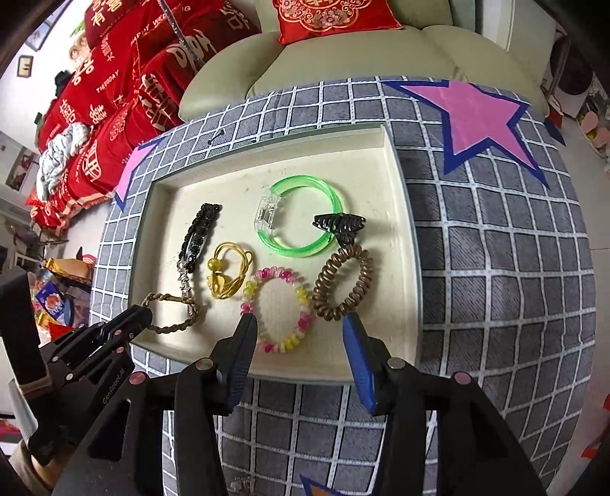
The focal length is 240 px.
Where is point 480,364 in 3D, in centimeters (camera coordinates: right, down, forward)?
(15.3, 8.7, 13.8)

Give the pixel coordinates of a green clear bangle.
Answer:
(300,217)

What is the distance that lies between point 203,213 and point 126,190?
0.256 meters

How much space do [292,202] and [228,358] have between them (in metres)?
0.168

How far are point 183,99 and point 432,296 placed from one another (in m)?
0.750

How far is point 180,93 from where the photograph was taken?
58.0 centimetres

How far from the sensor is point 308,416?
171mm

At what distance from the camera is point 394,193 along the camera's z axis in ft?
0.636

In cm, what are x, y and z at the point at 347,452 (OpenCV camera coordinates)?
(4.3, 16.8, 15.2)

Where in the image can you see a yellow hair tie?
(228, 275)

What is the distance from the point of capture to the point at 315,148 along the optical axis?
219 mm

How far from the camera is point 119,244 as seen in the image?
1.021 feet

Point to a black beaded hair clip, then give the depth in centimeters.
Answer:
[200, 237], 23.6 centimeters

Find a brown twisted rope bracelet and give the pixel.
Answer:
(172, 328)

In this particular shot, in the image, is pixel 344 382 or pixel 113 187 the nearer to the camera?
pixel 344 382

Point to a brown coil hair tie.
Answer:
(343, 286)

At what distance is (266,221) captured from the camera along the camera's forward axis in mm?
212

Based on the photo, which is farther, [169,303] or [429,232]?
[169,303]

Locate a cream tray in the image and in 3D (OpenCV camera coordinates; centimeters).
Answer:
[396, 267], at (8.0, 0.5, 18.0)

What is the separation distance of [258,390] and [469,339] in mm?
189

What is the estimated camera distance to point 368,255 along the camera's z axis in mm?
189

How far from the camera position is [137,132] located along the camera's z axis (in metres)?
0.734

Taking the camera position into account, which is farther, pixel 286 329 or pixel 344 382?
pixel 286 329
